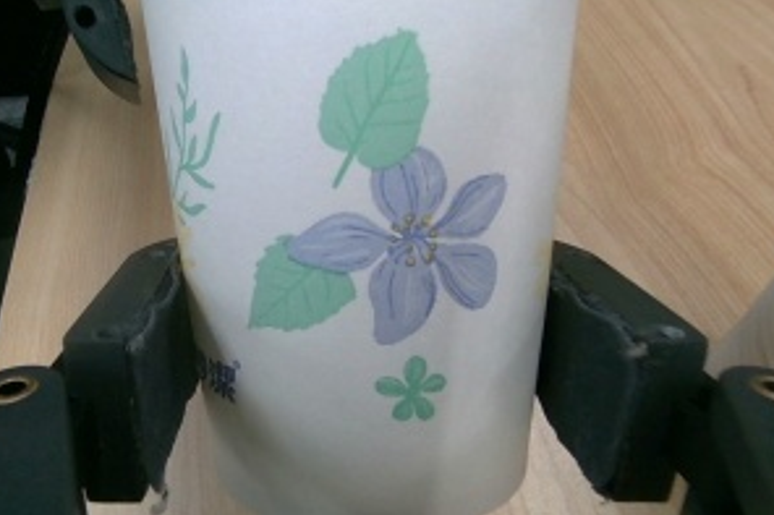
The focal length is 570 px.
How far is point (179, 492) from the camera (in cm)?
18.7
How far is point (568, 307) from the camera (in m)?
0.081
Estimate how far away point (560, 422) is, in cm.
8.4
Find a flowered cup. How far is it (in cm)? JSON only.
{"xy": [362, 53], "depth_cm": 6.1}
